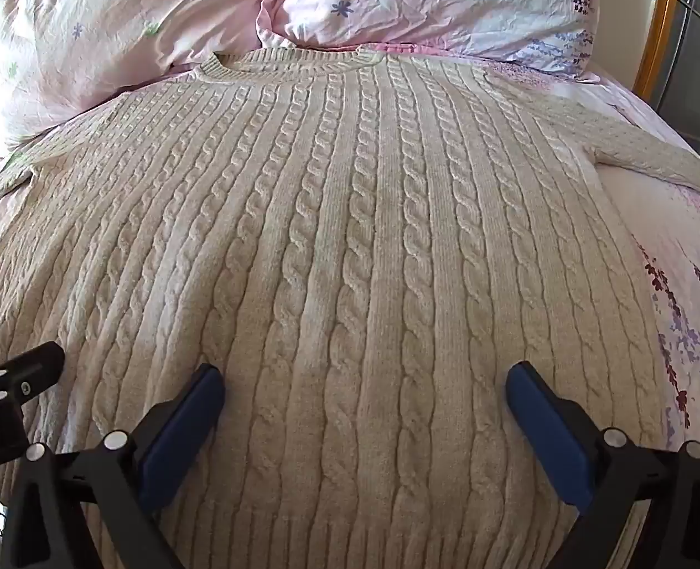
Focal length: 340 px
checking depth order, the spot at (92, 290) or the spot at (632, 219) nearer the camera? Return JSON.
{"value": "spot at (92, 290)"}
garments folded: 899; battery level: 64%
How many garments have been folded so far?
899 garments
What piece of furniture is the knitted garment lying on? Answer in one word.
Bed
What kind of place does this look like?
It looks like a bedroom, with a bed covered in pink and white floral bedding.
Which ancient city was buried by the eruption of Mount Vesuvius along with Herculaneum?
Pompeii was buried along with Herculaneum when Mount Vesuvius erupted in AD 79.
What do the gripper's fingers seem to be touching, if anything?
The blue-padded fingers appear to be touching the lower part of the beige cable-knit sweater.
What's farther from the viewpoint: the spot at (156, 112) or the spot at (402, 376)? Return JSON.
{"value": "spot at (156, 112)"}
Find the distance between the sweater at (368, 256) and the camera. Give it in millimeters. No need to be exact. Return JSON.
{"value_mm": 139}
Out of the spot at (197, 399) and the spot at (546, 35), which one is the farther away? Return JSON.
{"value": "spot at (546, 35)"}
